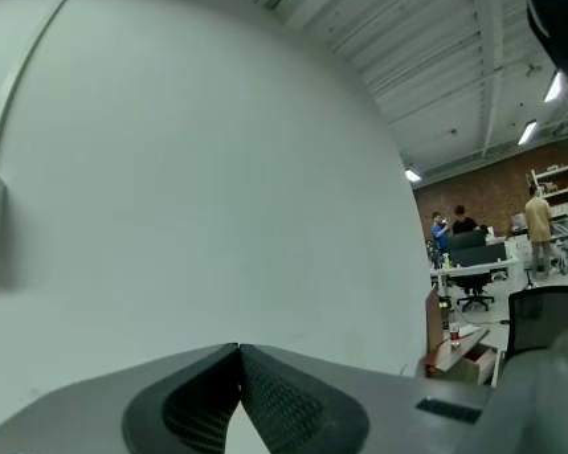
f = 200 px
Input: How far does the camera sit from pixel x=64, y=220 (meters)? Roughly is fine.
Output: Close to 0.18m.
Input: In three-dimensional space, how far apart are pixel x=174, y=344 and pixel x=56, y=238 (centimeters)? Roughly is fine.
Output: About 23cm.
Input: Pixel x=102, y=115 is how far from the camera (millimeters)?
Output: Pixel x=102, y=115 sits about 242mm away.
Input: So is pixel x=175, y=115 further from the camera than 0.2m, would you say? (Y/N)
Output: Y.
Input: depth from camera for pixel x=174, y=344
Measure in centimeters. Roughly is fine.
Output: I'd estimate 24cm.
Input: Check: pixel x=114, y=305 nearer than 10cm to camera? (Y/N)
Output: N.
